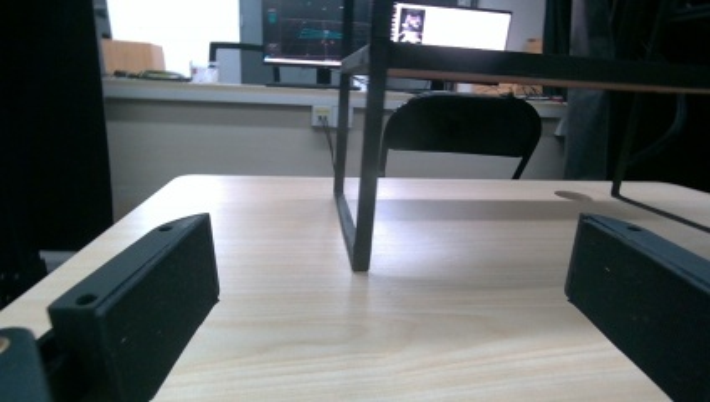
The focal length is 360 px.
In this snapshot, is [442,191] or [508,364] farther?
[442,191]

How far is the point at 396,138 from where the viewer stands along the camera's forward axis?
869 mm

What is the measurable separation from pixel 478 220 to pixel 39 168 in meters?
1.186

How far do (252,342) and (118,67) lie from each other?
3975mm

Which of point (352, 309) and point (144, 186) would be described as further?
point (144, 186)

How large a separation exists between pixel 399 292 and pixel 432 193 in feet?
0.917

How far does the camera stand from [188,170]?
1.310 m

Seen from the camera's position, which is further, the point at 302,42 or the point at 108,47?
the point at 108,47

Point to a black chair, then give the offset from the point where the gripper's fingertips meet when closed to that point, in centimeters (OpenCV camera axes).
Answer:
[464,126], offset (25.3, -18.8, 75.7)

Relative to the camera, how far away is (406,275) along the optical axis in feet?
0.930

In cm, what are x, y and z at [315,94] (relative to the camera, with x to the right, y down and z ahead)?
(-13.6, -36.9, 125.5)

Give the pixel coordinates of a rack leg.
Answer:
(364, 208)

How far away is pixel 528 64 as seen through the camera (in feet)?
0.861

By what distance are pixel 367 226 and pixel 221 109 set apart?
114.4 centimetres

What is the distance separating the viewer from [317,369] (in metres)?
0.182

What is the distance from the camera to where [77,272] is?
10.30 inches

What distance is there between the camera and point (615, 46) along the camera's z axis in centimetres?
130.0

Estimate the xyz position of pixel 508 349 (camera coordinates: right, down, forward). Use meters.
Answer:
(0.086, 0.083, 0.203)

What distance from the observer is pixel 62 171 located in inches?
40.99
